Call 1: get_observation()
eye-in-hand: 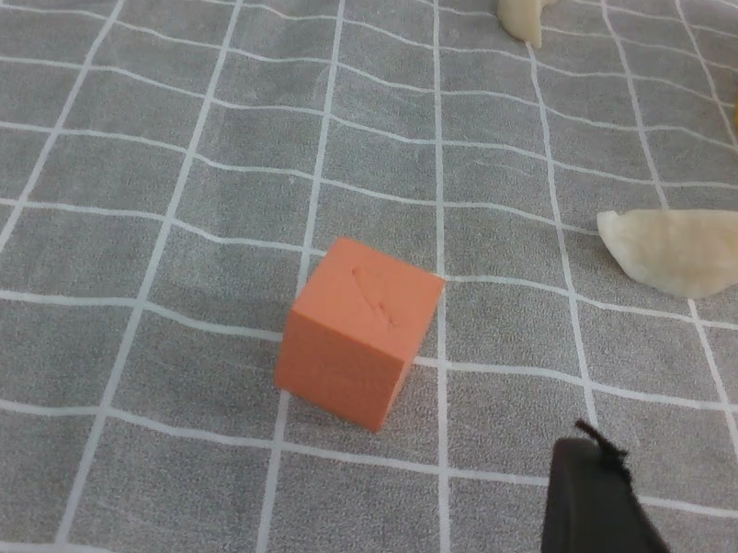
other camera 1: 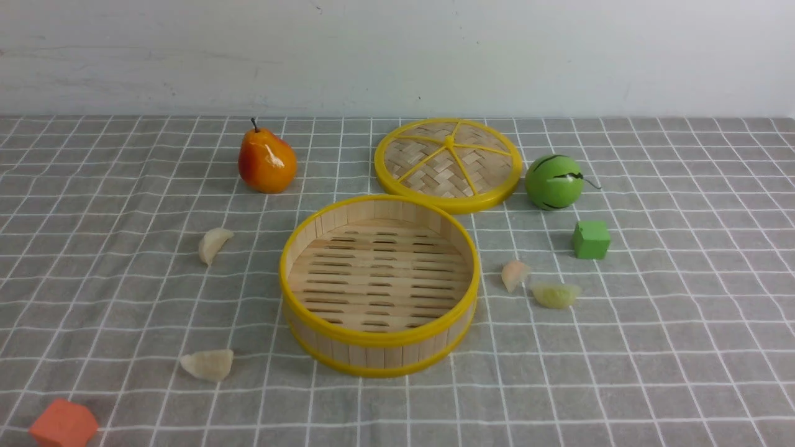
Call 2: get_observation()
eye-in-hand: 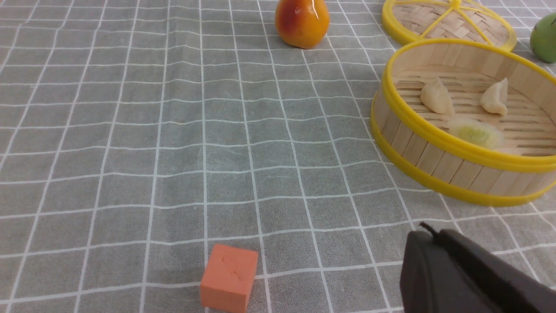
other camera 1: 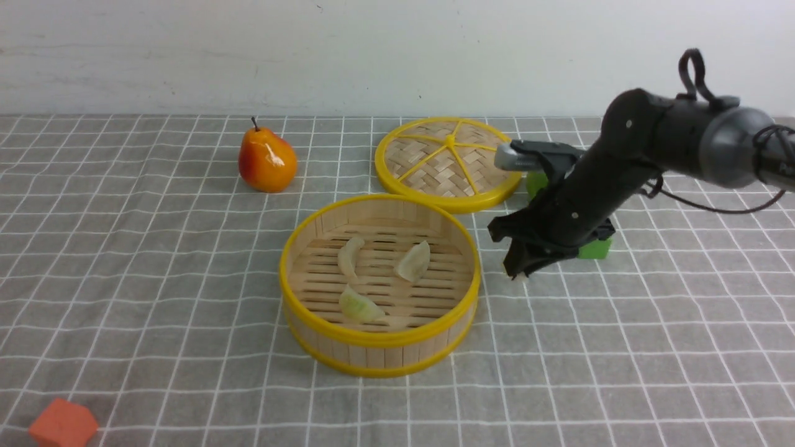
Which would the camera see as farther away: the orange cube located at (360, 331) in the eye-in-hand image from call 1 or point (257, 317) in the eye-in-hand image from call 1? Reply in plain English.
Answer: I'd go with point (257, 317) in the eye-in-hand image from call 1.
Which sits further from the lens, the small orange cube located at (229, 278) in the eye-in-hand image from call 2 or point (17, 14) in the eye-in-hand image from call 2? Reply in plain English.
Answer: I'd go with point (17, 14) in the eye-in-hand image from call 2.
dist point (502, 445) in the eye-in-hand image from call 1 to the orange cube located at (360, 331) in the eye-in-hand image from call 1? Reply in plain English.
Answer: Somewhere around 6.0 cm.
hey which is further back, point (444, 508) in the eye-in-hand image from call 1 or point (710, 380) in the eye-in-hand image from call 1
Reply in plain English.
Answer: Point (710, 380) in the eye-in-hand image from call 1 is the more distant one.
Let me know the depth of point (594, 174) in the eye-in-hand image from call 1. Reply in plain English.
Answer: That's 35.3 cm.
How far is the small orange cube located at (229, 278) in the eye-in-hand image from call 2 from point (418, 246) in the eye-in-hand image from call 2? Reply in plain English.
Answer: 20.5 cm or so.
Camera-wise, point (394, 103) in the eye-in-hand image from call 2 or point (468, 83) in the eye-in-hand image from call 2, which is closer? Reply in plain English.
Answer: It's point (394, 103) in the eye-in-hand image from call 2.
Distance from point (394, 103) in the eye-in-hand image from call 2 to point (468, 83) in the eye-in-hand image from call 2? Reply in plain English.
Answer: Around 16.1 cm.
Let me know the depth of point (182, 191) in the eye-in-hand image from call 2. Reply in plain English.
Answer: Its depth is about 37.9 cm.
